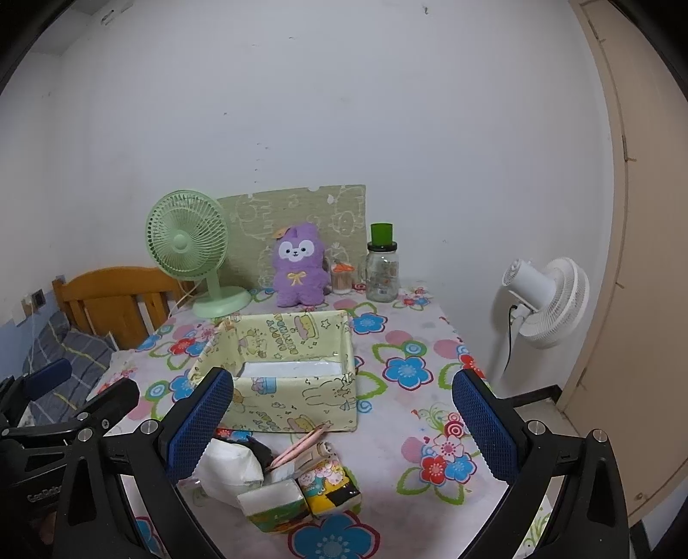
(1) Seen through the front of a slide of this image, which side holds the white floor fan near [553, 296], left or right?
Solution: Right
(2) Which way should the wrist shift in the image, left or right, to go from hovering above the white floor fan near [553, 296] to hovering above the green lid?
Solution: Left
